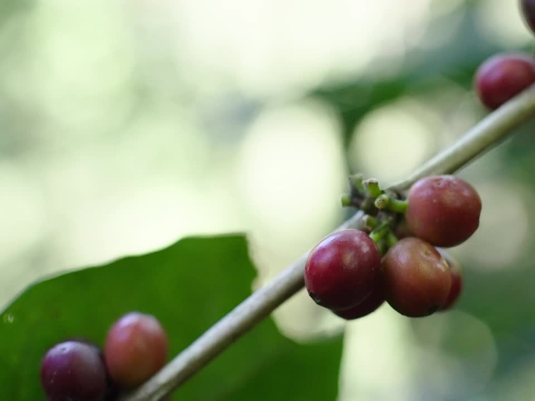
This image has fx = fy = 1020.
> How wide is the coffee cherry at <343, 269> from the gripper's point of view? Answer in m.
0.014
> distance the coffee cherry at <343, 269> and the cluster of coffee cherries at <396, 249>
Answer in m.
0.014
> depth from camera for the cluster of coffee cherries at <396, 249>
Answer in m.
0.173
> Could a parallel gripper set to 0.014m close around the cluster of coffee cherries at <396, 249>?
no
